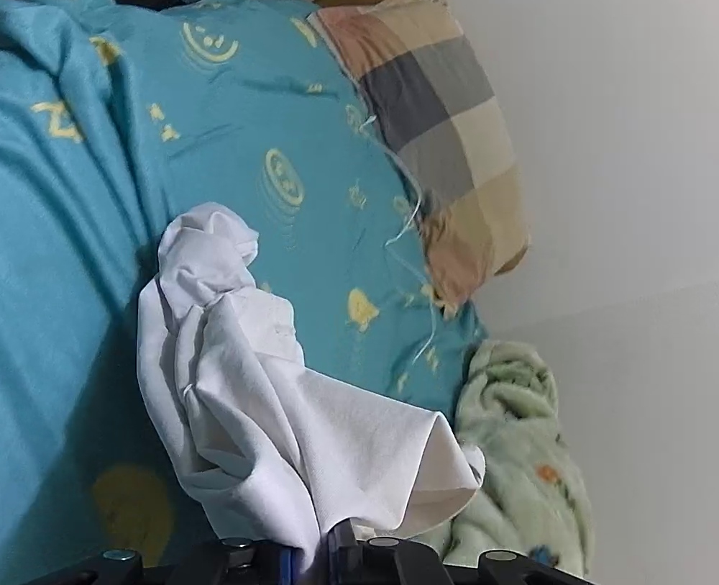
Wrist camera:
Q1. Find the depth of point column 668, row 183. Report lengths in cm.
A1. 132.5 cm

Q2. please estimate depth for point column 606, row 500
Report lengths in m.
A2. 1.017 m

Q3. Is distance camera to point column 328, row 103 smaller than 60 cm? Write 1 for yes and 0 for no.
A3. 0

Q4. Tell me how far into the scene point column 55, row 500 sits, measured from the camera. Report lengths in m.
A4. 0.240 m

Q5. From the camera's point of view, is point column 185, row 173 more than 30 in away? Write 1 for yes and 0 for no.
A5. 0

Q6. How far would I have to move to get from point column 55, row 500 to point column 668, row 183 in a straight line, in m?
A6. 1.567 m

